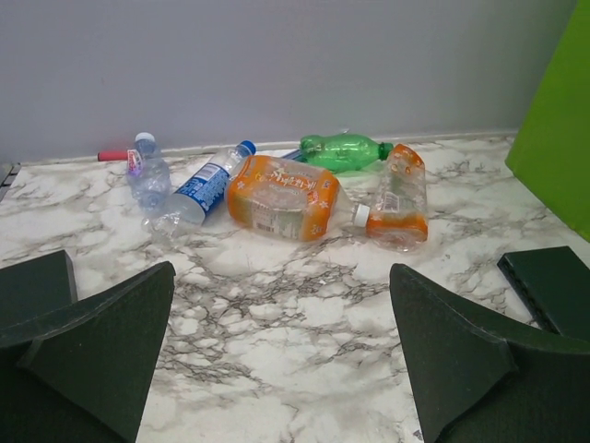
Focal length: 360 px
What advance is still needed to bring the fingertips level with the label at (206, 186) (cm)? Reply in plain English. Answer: Something like 29.0 cm.
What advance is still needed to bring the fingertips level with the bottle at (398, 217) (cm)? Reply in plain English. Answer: Something like 25.5 cm.
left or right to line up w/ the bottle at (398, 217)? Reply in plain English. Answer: It's right for the bottle at (398, 217).
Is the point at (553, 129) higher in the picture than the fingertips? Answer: Yes.
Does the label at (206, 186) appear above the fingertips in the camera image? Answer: Yes.
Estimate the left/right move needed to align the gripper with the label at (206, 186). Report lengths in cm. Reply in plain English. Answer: From here, 12.3 cm to the left.
